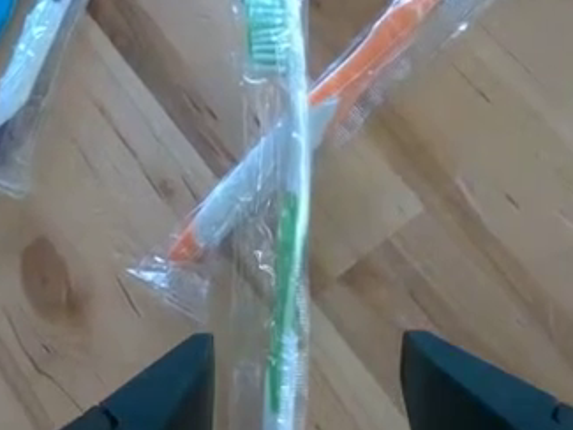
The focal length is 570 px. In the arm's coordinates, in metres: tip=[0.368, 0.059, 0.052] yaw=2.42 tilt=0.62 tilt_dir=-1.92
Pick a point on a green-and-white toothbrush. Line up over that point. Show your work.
Green-and-white toothbrush: at (279, 238)
Going straight down, the gripper lands at: (353, 358)
Offset right in the picture ~ -0.020 m
Offset up in the picture ~ 0.035 m
Picture right, in the arm's axes = (cos(yaw), sin(yaw)) = (cos(2.42), sin(2.42)) = (-0.751, 0.661)
Picture up, in the arm's axes = (-sin(yaw), cos(yaw)) = (-0.661, -0.751)
Move = offset right * picture right + offset up * picture up = -0.020 * (-0.751, 0.661) + 0.035 * (-0.661, -0.751) = (-0.008, -0.040) m
New position = tip + move = (0.368, 0.059) + (-0.008, -0.040) = (0.360, 0.019) m
Distance to move = sqrt((-0.008)**2 + (-0.040)**2) = 0.041 m
Lined up before the move (within 0.02 m)? 0.041 >= 0.02, so no
